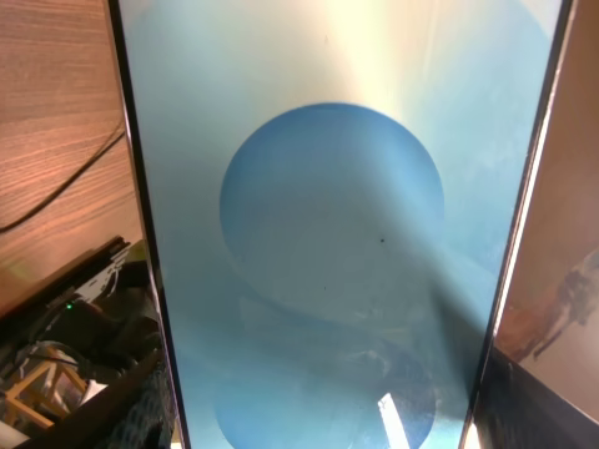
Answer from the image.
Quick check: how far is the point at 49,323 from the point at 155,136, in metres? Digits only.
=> 0.514
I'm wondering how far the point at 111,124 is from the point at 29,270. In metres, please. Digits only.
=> 0.182
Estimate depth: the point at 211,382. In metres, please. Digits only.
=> 0.095
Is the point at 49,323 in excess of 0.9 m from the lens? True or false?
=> false
